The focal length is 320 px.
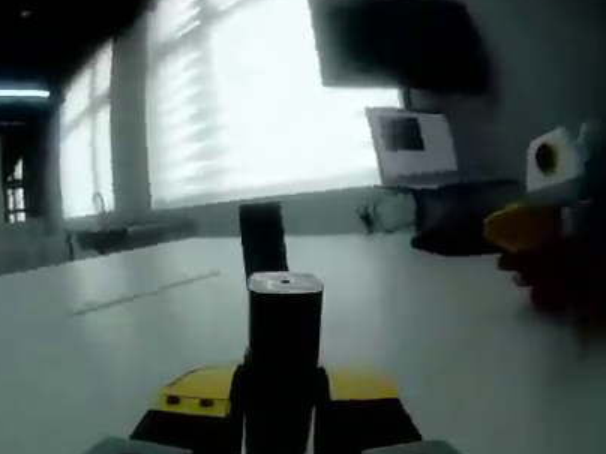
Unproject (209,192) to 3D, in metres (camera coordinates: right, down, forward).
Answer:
(-0.544, -0.204, 1.806)

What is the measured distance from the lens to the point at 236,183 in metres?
1.70

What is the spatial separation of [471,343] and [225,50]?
6.245ft

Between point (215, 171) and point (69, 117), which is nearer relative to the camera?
point (215, 171)

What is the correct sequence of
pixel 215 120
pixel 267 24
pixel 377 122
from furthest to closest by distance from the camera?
pixel 215 120, pixel 267 24, pixel 377 122

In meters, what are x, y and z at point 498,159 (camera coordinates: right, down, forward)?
(0.721, -0.243, 0.994)

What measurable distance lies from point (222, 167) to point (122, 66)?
1.64m

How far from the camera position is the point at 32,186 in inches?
150.68

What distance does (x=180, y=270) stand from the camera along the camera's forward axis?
60.9 centimetres

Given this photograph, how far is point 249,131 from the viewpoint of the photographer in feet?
5.27

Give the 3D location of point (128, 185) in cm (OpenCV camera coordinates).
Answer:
(-138.5, -34.4, 227.2)

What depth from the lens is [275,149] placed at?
5.056ft

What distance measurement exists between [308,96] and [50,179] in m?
3.91

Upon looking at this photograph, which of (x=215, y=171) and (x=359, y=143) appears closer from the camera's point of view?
(x=359, y=143)

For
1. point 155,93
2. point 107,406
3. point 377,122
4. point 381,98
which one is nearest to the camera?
point 107,406

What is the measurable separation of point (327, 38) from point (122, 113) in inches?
85.30

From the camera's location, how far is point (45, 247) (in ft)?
3.03

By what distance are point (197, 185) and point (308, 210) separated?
2.558 ft

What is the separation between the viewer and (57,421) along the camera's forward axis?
0.421 ft

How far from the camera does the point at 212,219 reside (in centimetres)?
181.2

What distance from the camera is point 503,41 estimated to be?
0.89 metres

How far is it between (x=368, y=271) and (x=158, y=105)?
210.0 centimetres

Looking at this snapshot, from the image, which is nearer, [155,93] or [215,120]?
[215,120]
